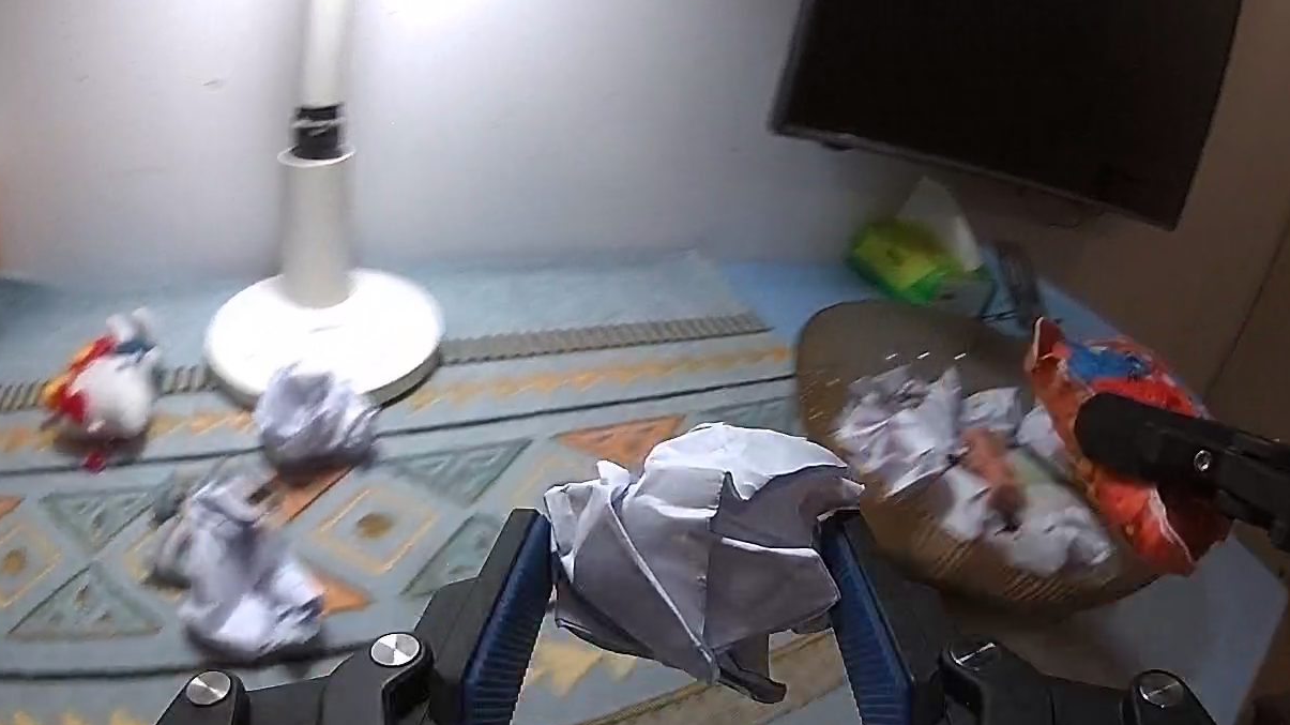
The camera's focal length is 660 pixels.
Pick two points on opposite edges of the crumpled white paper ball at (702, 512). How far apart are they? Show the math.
Actual size ~ 4.4 cm
Edges: (652, 659), (732, 426)
Size in pixels = sqrt((732 - 652)**2 + (659 - 426)**2) = 246 px
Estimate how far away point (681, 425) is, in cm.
40.2
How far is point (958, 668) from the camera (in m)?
0.070
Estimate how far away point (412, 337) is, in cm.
38.3
